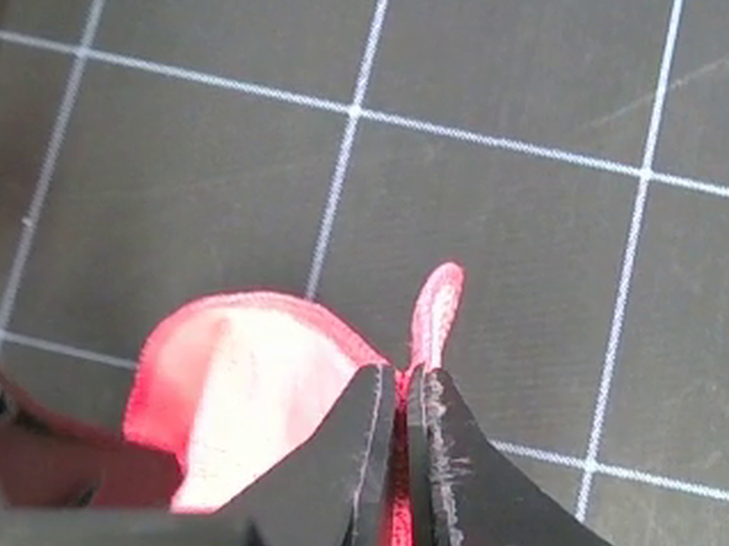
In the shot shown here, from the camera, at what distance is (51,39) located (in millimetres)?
341

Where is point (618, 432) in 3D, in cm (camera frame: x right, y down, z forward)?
(8.9, 5.6, 30.8)

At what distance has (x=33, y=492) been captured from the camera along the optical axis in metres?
0.227

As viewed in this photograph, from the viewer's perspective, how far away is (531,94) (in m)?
0.330

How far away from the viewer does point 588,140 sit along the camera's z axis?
0.326 metres

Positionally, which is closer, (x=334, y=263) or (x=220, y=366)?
(x=220, y=366)

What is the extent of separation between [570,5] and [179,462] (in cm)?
21.7

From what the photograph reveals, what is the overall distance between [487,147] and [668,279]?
3.19 inches

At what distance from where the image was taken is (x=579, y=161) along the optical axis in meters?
0.325

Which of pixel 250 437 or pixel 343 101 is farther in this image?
pixel 343 101

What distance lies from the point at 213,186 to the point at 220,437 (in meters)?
0.092

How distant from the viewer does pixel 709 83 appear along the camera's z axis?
1.076 feet

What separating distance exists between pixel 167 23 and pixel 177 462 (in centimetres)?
16.3

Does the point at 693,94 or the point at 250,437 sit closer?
the point at 250,437

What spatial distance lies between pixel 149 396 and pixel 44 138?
0.105 m

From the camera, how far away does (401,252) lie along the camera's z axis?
0.322 metres

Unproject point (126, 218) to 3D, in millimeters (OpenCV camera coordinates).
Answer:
(-85, -20, 328)

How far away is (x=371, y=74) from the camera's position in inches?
13.14

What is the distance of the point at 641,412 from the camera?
30.9 cm

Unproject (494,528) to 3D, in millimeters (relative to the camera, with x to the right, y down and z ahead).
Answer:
(12, 24, 82)

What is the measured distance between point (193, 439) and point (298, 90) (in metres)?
0.132
